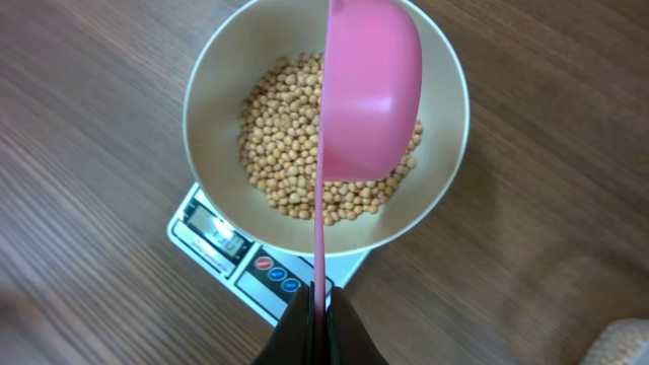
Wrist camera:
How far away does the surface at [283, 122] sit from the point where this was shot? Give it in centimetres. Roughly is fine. 23
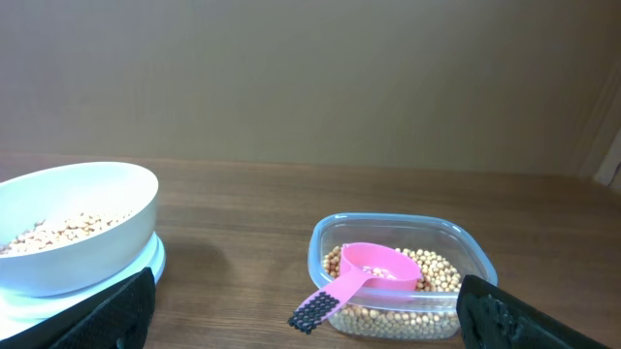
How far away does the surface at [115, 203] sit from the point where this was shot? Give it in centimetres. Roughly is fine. 37
